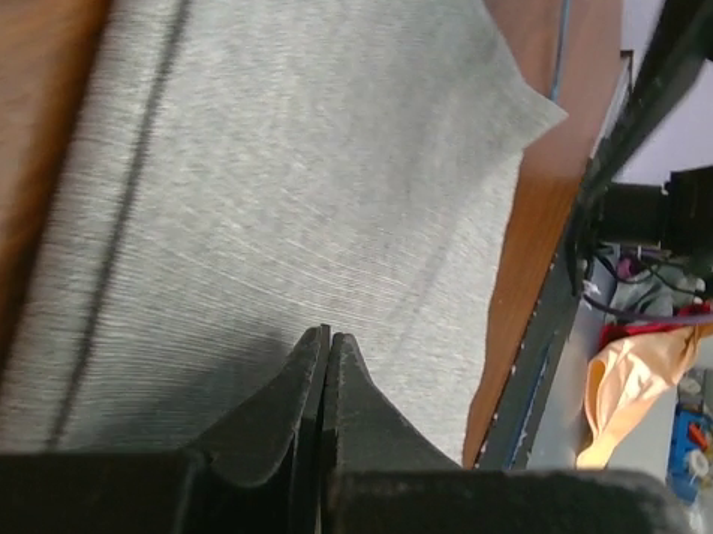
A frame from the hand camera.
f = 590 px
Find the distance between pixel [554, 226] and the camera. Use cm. roughly 47.6 cm
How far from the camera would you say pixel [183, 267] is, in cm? roughly 12.3 cm
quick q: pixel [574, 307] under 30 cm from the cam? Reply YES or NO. NO
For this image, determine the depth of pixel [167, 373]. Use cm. roughly 12.4 cm
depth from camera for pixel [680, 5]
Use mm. roughly 164 mm
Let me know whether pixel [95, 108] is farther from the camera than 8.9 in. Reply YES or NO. NO
